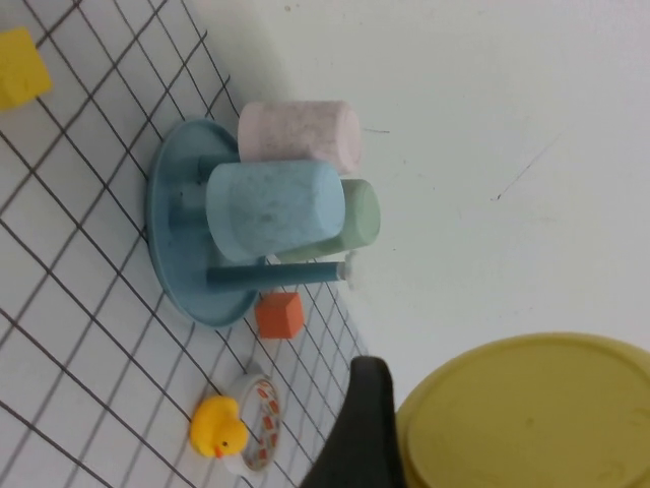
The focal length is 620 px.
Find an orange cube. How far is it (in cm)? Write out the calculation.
Position in the image: (278, 312)
Edges: (256, 316), (303, 314)
Apparent span = sqrt((303 - 256)**2 + (316 - 314)**2) = 47 px
Real span ~ 4.7 cm
Depth = focal length * real span / apparent span = 620 * 4.7 / 47 = 62.0 cm
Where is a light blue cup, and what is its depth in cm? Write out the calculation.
Position in the image: (269, 207)
Edges: (207, 214), (344, 207)
Apparent span = sqrt((344 - 207)**2 + (214 - 207)**2) = 137 px
Real span ~ 9.6 cm
Depth = focal length * real span / apparent span = 620 * 9.6 / 137 = 43.4 cm
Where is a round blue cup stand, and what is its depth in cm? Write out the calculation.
Position in the image: (184, 251)
Edges: (176, 128), (224, 326)
Apparent span = sqrt((224 - 176)**2 + (326 - 128)**2) = 204 px
Real span ~ 16.5 cm
Depth = focal length * real span / apparent span = 620 * 16.5 / 204 = 50.1 cm
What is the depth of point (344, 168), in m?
0.467
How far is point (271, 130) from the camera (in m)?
0.464
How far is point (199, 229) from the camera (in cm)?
48.2
